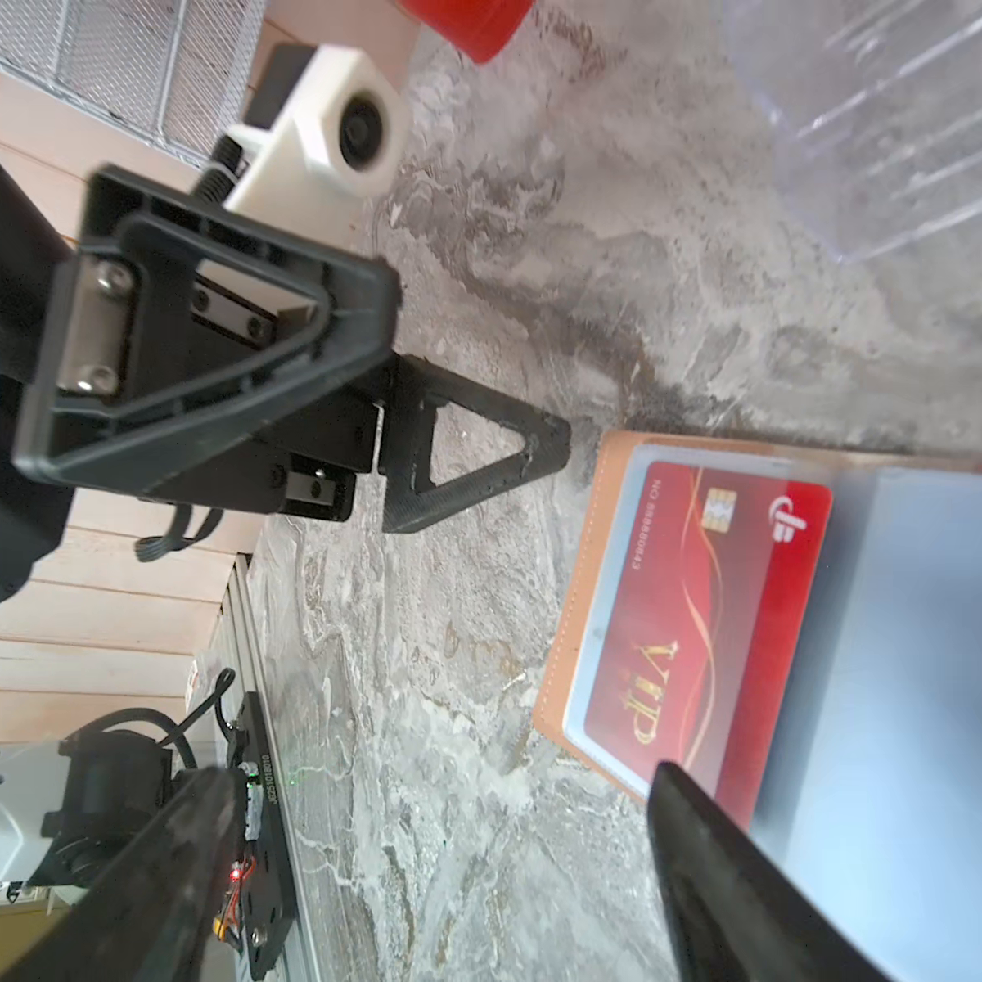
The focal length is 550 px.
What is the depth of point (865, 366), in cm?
14.0
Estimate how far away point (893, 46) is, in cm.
14.8
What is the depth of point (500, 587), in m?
0.25
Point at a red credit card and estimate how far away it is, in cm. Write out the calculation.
Location: (727, 533)
Edges: (611, 611), (791, 657)
Size in pixels = sqrt((791 - 611)^2 + (657 - 611)^2) = 186 px
True size: about 5.4 cm
Distance from the camera = focal length * true size / size in pixels = 550 * 5.4 / 186 = 16.0 cm
